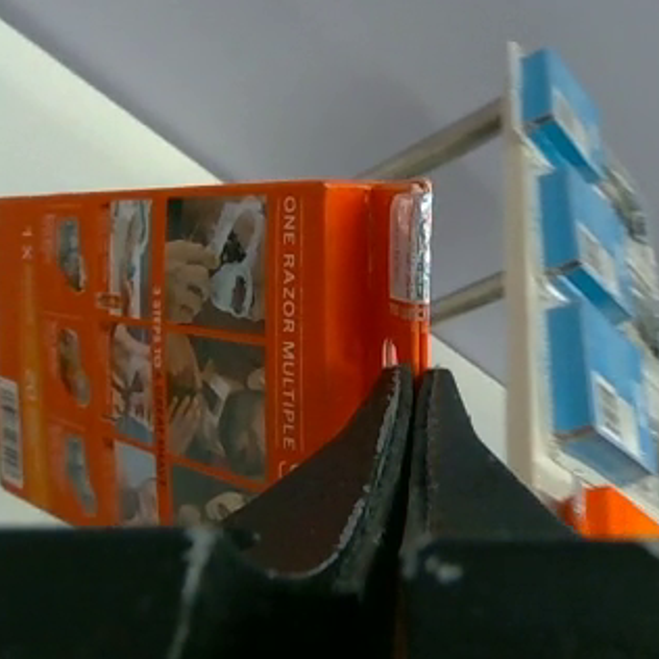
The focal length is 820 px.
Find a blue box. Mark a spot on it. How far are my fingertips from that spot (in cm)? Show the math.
Where the fingertips would meet: at (424, 379), depth: about 14.9 cm
Blue box: at (562, 117), depth: about 53.5 cm
Ahead = object depth - fingertip depth = 53.5 - 14.9 = 38.6 cm
Right of the fingertips: about 7.6 cm
Down from the fingertips: about -12.6 cm
Total distance = sqrt(ahead^2 + right^2 + down^2) = sqrt(38.6^2 + 7.6^2 + (-12.6)^2) = 41.3 cm
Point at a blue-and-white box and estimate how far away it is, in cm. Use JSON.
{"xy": [597, 391], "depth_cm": 42.1}
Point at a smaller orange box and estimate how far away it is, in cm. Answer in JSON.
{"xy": [194, 336], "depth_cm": 18.0}
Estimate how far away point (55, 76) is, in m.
0.683
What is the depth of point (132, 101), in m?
0.725
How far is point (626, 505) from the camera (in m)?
0.388
